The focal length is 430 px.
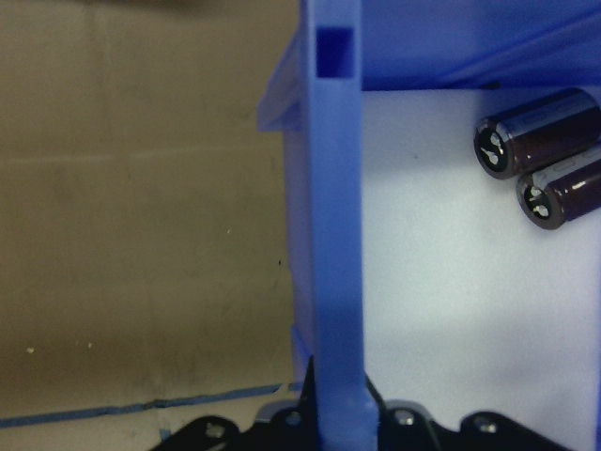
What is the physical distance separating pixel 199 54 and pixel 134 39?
0.048 metres

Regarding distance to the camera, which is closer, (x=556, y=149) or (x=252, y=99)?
(x=556, y=149)

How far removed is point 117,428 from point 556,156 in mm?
415

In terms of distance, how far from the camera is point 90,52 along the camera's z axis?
32.1 centimetres

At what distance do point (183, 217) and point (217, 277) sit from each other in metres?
0.060

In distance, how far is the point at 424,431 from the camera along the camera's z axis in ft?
0.367

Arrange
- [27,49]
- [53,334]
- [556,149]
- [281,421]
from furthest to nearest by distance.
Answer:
[53,334], [27,49], [556,149], [281,421]

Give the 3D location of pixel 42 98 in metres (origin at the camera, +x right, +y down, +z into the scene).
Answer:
(-0.196, -0.095, 0.324)

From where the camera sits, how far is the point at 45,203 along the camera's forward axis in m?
0.343

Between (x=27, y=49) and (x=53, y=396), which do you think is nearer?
(x=27, y=49)

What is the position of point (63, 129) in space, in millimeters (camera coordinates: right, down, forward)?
(-184, -73, 331)

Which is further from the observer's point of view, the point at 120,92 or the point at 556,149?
the point at 120,92

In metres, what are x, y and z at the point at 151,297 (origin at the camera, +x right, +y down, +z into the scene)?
(-0.131, 0.062, 0.374)

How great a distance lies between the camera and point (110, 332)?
1.234ft

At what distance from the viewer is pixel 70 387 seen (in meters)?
0.384

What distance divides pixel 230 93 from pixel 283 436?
0.286 metres

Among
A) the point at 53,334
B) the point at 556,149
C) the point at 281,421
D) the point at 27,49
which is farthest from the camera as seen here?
the point at 53,334

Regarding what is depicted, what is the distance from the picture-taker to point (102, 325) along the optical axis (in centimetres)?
37.4

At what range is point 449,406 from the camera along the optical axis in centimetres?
25.1

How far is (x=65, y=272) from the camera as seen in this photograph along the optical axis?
358 millimetres

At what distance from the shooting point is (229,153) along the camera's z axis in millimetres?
353

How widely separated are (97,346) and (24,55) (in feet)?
0.783

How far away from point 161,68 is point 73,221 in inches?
5.53
